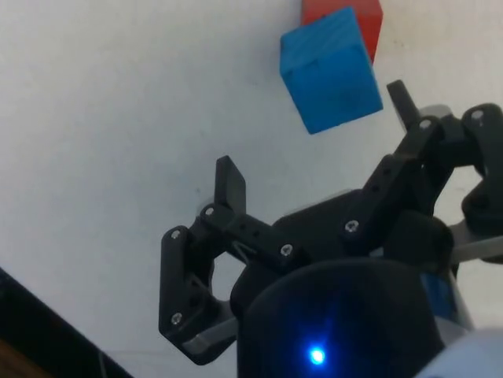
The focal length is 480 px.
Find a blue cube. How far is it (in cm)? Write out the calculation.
Position in the image: (332, 68)
Opposite edges: (310, 24), (344, 122)
Size in pixels = √((344 - 310)² + (122 - 24)²) = 104 px
Physical size ≈ 6.4 cm
Distance = focal length · physical size / size in pixels = 480 · 6.4 / 104 = 29.5 cm
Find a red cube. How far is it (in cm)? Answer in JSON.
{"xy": [368, 23], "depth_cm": 30.7}
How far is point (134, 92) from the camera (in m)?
0.409
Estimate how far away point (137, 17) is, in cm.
36.3
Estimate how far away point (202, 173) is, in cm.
46.9
